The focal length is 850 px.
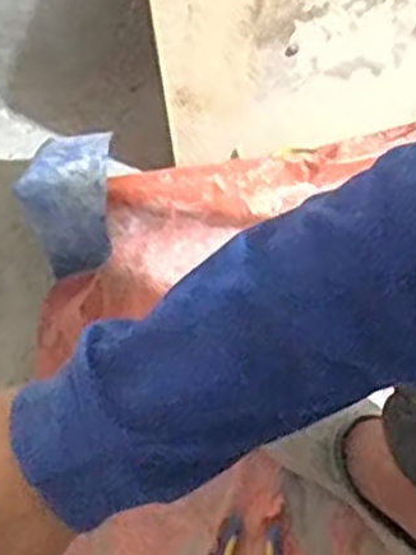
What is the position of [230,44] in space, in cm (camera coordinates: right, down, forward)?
(2.1, -22.1, 81.9)

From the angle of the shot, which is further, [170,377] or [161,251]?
[161,251]

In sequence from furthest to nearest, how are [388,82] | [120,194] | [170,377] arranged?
[388,82], [120,194], [170,377]

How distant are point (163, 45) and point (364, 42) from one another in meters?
0.208

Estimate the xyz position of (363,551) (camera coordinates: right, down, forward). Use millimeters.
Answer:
(136, 241, 733)

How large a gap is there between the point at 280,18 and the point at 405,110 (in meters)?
0.190

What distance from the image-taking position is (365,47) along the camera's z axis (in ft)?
2.843

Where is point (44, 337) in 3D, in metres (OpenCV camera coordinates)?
(-0.154, 0.057, 0.796)

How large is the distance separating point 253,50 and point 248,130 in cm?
8.2

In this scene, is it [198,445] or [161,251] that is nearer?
[198,445]

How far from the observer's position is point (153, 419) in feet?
0.942

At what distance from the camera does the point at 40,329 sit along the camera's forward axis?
810mm

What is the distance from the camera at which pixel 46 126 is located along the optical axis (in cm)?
95.3

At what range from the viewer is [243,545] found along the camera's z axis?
734mm

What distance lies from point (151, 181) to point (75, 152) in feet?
0.253

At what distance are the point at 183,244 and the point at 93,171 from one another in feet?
0.429

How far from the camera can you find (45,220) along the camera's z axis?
0.773 meters

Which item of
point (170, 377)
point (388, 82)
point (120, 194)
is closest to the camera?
point (170, 377)

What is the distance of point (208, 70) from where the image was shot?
32.55 inches

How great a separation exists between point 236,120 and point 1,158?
255mm

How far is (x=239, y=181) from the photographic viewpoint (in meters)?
0.815

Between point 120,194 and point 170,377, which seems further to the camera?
point 120,194

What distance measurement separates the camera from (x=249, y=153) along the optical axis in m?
0.887
